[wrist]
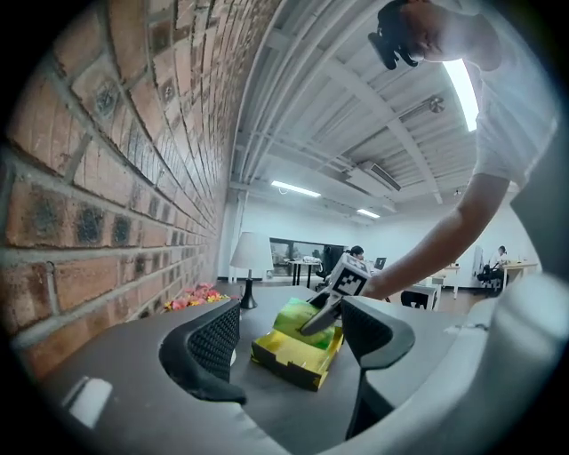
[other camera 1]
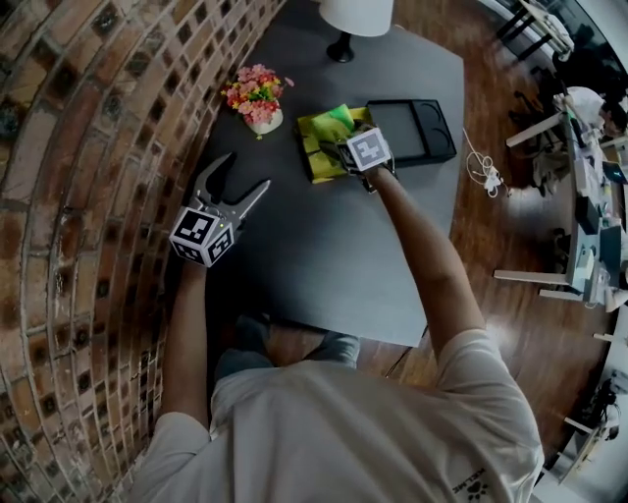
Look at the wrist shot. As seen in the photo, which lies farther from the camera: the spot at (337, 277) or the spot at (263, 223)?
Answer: The spot at (263, 223).
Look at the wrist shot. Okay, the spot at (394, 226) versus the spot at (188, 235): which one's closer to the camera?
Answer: The spot at (188, 235).
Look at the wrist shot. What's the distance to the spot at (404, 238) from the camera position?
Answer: 11.0 feet.
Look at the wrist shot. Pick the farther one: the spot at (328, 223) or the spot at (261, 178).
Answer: The spot at (328, 223).
